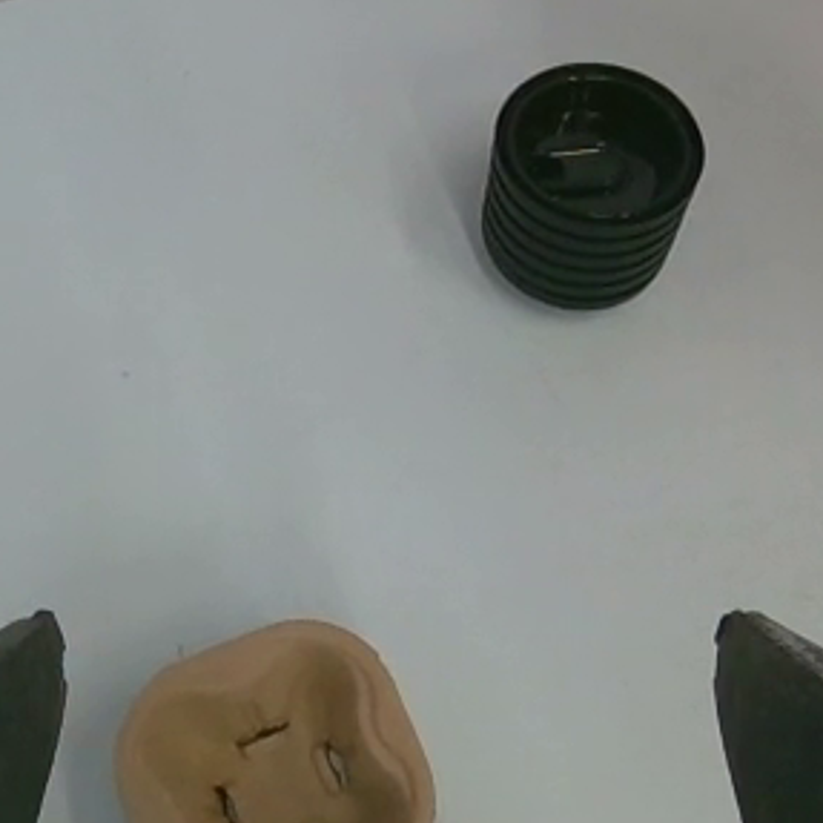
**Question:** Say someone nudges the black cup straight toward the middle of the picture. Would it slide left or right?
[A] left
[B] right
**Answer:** A

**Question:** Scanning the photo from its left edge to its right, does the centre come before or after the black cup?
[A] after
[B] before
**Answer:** B

